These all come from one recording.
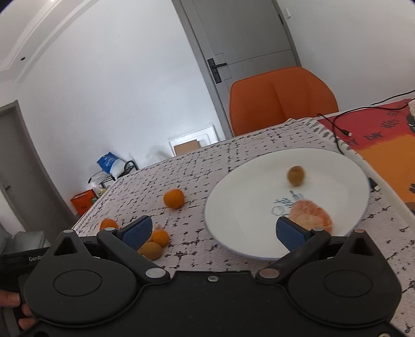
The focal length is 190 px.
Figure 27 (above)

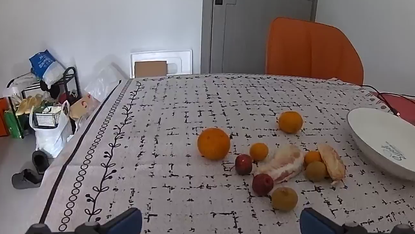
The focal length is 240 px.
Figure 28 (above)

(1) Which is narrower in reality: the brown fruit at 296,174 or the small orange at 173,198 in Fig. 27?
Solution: the brown fruit
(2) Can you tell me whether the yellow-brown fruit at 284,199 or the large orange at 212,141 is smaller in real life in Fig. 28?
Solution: the yellow-brown fruit
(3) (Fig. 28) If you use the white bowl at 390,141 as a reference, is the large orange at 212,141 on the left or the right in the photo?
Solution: left
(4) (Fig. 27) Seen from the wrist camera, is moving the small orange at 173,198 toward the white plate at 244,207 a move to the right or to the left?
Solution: right
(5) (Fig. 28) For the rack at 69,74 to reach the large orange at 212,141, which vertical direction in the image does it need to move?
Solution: down
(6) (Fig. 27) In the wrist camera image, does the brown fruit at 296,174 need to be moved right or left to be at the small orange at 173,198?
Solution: left
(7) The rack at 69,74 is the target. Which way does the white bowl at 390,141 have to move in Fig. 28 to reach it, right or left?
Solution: left
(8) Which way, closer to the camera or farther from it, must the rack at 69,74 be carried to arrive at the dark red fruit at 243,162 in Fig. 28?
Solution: closer
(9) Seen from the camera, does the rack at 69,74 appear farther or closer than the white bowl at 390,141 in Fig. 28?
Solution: farther
